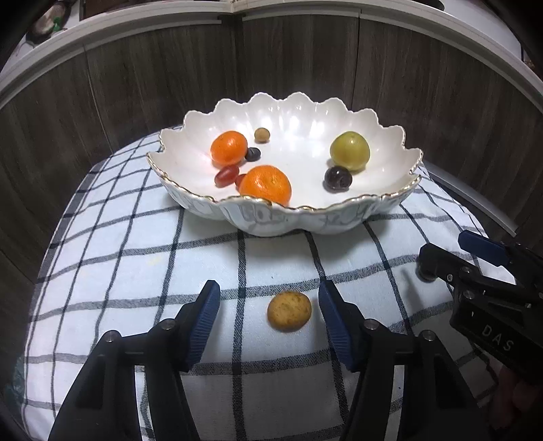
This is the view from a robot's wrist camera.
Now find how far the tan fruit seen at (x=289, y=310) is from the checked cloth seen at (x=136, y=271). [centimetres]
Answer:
13.5 cm
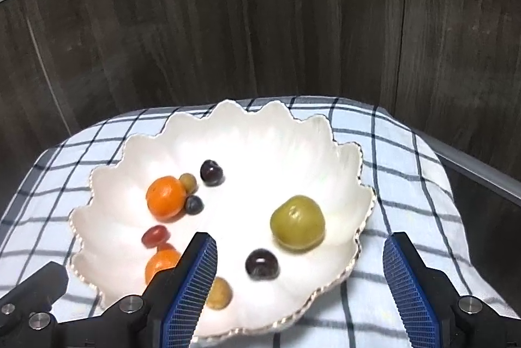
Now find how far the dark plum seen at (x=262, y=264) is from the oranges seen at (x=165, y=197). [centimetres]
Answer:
12.7 cm
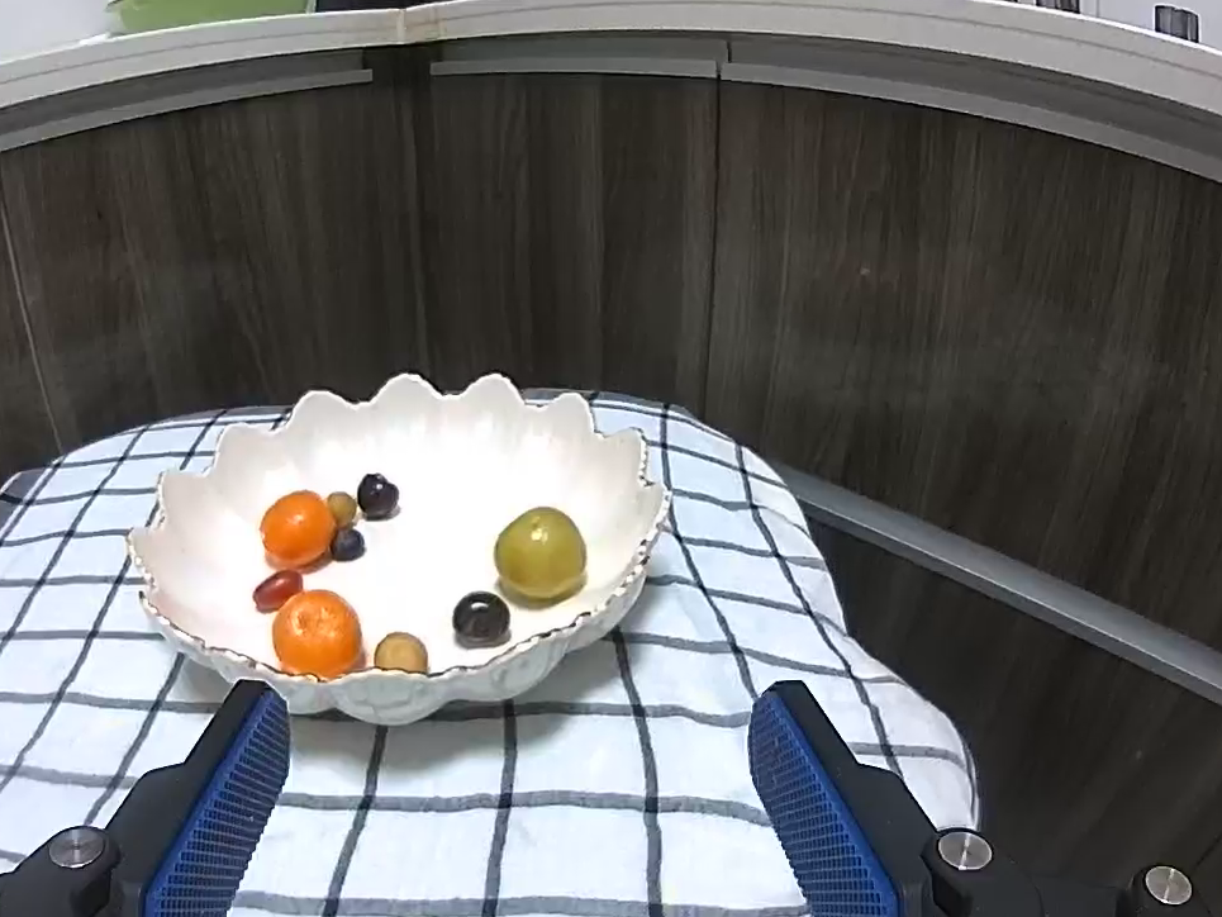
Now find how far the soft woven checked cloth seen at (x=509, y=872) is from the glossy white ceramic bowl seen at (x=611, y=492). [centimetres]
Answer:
22.5 cm
